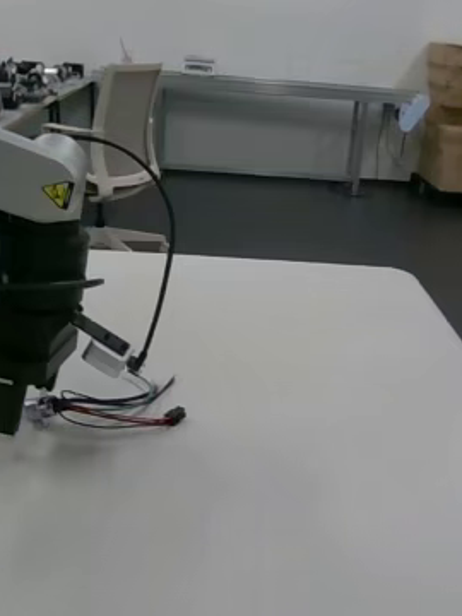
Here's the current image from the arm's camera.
Operator: Give the depth of the harness located at (112, 413) relative to the camera.
A. 14.9 in
B. 29.7 in
Robot: B. 29.7 in
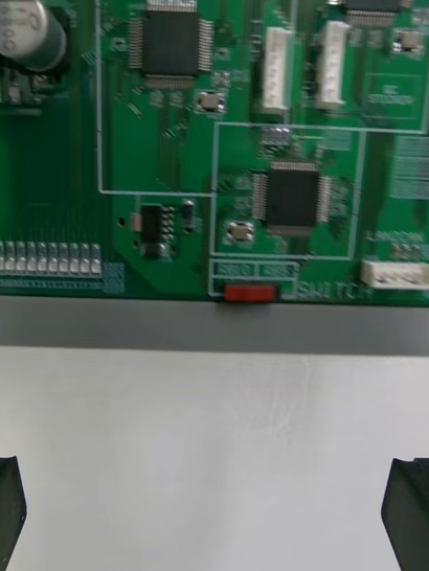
Operator: Give the depth of the green circuit board located at (58, 197) relative to the camera.
A. 1.2 in
B. 1.8 in
C. 2.9 in
Robot: C. 2.9 in
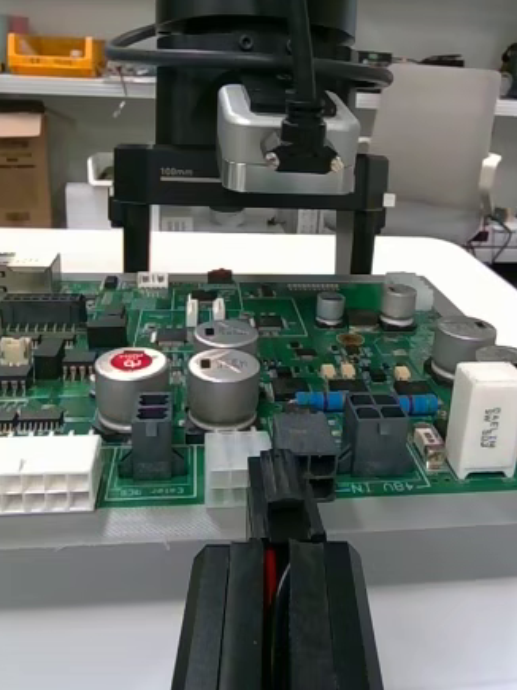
Operator: Give the depth of pixel (16, 110) relative to the camera.
A. 192.1 in
B. 93.9 in
C. 45.9 in
Robot: B. 93.9 in
